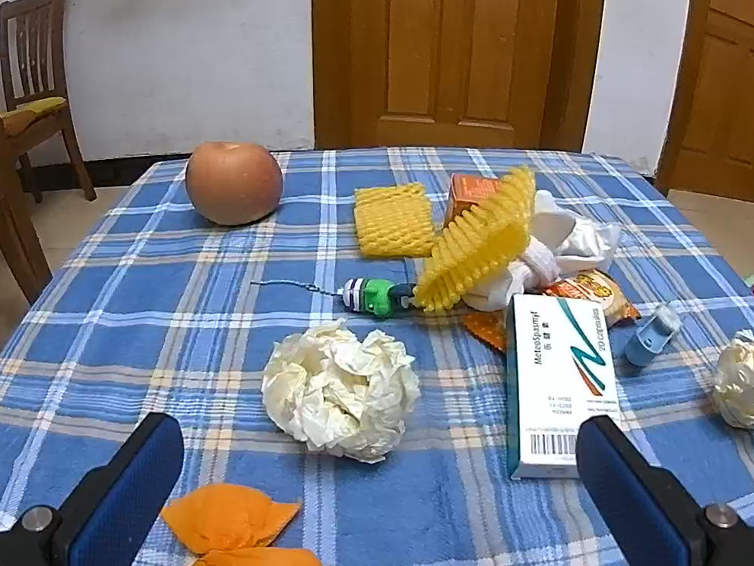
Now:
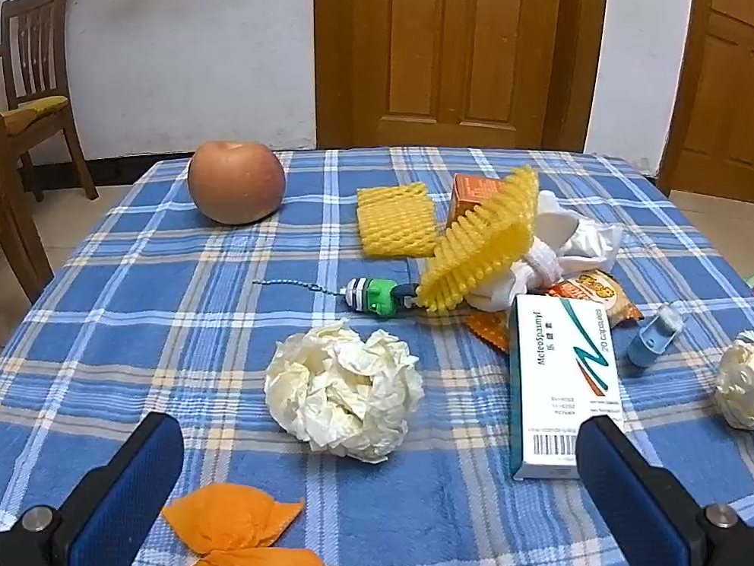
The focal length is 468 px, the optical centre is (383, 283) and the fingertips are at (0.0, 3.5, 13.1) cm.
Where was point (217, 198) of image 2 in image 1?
[214, 198]
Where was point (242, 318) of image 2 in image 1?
[239, 318]
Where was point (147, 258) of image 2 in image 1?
[146, 259]
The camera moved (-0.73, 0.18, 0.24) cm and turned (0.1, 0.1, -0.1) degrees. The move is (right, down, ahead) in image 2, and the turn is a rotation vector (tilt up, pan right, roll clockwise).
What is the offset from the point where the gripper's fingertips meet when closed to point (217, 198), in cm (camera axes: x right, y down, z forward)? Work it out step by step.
In image 1: (214, 198)
Lens distortion: small
Corrected for the turn = (214, 198) rotated by (-0.1, -0.1, 0.1) degrees = (213, 198)
Disparity in x = 213 - 217 = -4 px, too small to triangulate
Depth by eye: about 32.4 cm
Right of the camera: about -12.2 cm
Down from the camera: about -6.2 cm
Offset = (right, down, depth) - fingertips = (-12.2, -6.2, 32.4) - (0.0, 3.5, 13.1) = (-12.2, -9.7, 19.3) cm
Would the fingertips close on that exact spot? no
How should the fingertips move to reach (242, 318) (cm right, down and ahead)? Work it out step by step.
In image 1: (239, 318)
Lens distortion: small
Corrected for the turn = (239, 318) rotated by (-0.1, -0.1, 0.1) degrees = (238, 319)
Disparity in x = 238 - 242 = -4 px, too small to triangulate
Depth by eye: about 26.6 cm
Right of the camera: about -8.3 cm
Down from the camera: about 2.1 cm
Offset = (right, down, depth) - fingertips = (-8.3, 2.1, 26.6) - (0.0, 3.5, 13.1) = (-8.3, -1.4, 13.5) cm
Would the fingertips close on that exact spot? no
